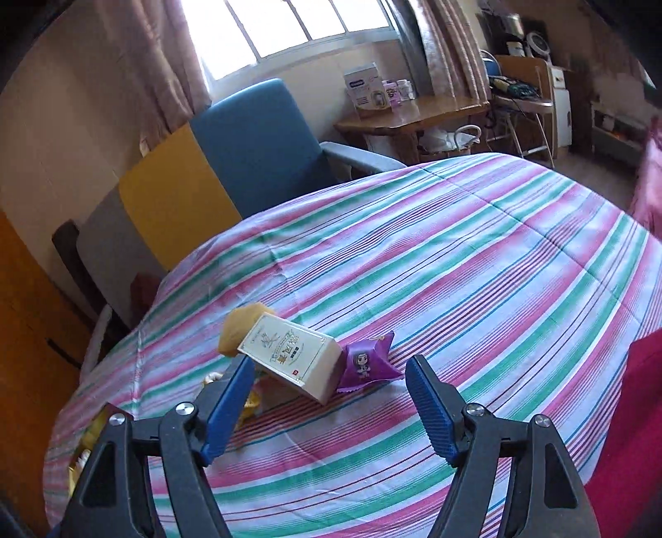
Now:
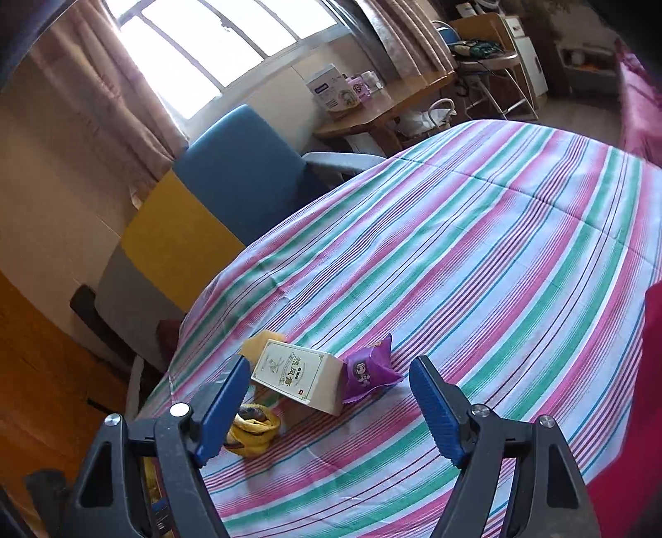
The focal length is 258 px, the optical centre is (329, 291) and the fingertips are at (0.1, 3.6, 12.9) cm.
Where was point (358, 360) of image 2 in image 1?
[359, 350]
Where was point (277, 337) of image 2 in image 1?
[271, 311]
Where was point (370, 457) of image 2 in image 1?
[355, 451]
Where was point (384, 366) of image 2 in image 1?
[386, 361]
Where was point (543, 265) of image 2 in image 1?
[544, 299]
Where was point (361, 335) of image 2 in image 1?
[360, 327]
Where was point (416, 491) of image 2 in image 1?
[398, 492]
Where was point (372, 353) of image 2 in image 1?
[375, 346]
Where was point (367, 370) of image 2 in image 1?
[368, 361]
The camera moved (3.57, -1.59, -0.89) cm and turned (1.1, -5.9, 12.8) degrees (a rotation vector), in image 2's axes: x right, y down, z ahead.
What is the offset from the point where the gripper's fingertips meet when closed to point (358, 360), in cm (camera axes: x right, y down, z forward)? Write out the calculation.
Match in image 1: (359, 350)
Lens distortion: small
Corrected for the turn = (359, 350) rotated by (-1.1, 5.9, -12.8) degrees = (400, 345)
Parallax in x = 400 − 358 = 42 px
Pixels from centre = 400 − 329 = 71 px
Depth = (focal length × move right − pixels from centre × move ahead) / parallax = (258 × 3.57 − 71 × (-0.89)) / 42 = (921.06 − (-63.19)) / 42 = 984.25 / 42 = 23.4 cm
Right of the camera ≈ 2.7 cm
Down from the camera ≈ 6.5 cm
From the fingertips = (right, down, depth) − fingertips = (2.7, 6.5, 23.4) − (0.1, 3.6, 12.9) = (2.6, 2.9, 10.5) cm
Is that point where the fingertips would close? no
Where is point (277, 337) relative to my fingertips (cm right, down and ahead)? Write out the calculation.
Match in image 1: (271, 311)
Lens distortion: small
Corrected for the turn = (271, 311) rotated by (-1.1, 5.9, -12.8) degrees = (304, 325)
Parallax in x = 304 − 277 = 27 px
Pixels from centre = 304 − 329 = -25 px
Depth = (focal length × move right − pixels from centre × move ahead) / parallax = (258 × 3.57 − (-25) × (-0.89)) / 27 = (921.06 − 22.25) / 27 = 898.81 / 27 = 33.3 cm
Right of the camera ≈ -6.9 cm
Down from the camera ≈ 6.1 cm
From the fingertips = (right, down, depth) − fingertips = (-6.9, 6.1, 33.3) − (0.1, 3.6, 12.9) = (-7.0, 2.5, 20.4) cm
Is that point where the fingertips would close? no
